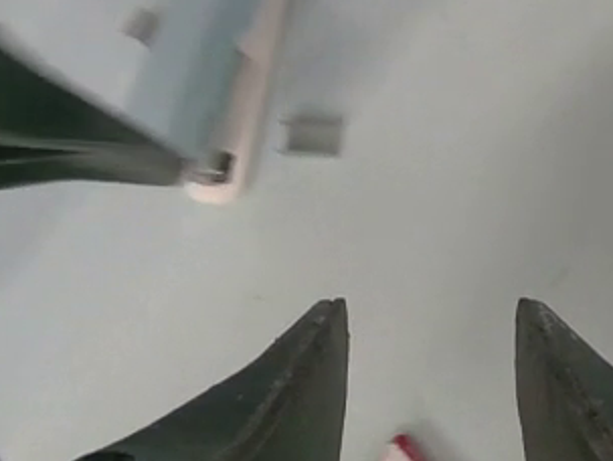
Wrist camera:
Does the camera see the point at <270, 449> from a shorter distance than the point at <500, 144>? (yes/no) Yes.
Say the depth of the point at <565, 59>. Give it in centimetres. About 28 cm.
what is distance of the point at <480, 273> to the camera
Give it in centimetres. About 28 cm.
Which one is closer up, the point at <492, 397> or the point at <290, 223>? The point at <492, 397>.
What's the depth to the point at <393, 385> (centimetres)? About 29 cm.
Measure the straight-line distance from the point at <270, 449> to the point at <480, 273>. Give it in centimetres. About 21 cm.
Using depth, how far is the point at <565, 59> from the point at <393, 385> (centimetres)? About 14 cm.
